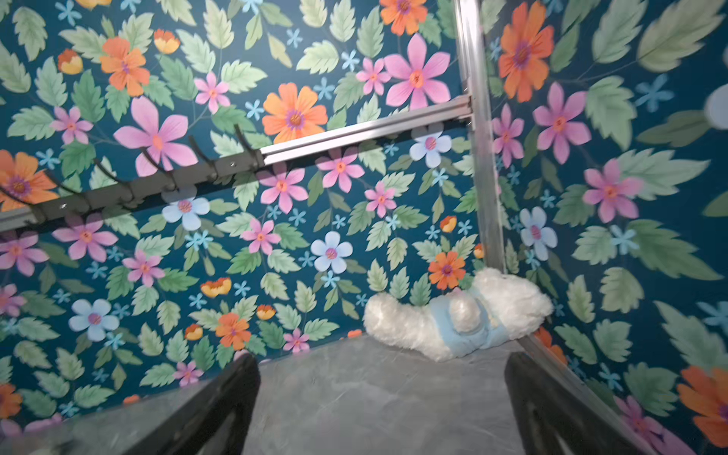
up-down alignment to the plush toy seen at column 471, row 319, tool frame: 19.2 centimetres down.
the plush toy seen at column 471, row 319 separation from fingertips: 31.3 centimetres.
